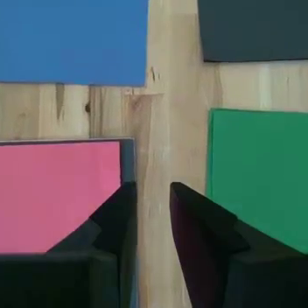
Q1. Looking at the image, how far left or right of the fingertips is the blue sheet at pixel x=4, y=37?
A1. left: 14.0 cm

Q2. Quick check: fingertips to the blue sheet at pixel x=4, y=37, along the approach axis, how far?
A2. 21.9 cm

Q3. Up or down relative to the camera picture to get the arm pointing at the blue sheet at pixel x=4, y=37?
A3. up

